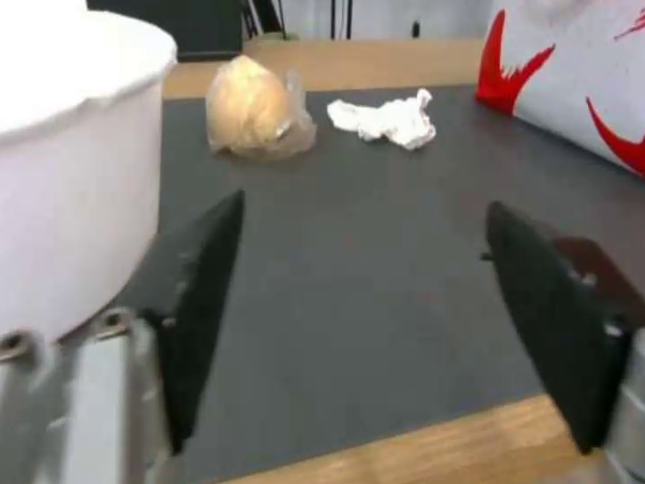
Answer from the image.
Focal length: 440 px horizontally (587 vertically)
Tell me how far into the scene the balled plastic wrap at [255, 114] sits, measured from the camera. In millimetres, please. Roughly 373 mm.
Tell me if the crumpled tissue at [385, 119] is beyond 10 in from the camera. yes
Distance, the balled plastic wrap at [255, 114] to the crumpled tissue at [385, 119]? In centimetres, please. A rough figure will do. I get 13 cm.
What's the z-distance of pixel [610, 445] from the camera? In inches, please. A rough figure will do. Depth: 3 in.
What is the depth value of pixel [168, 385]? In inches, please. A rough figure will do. The camera is 3 in from pixel [168, 385].
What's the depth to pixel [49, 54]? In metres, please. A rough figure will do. It's roughly 0.32 m from the lens.
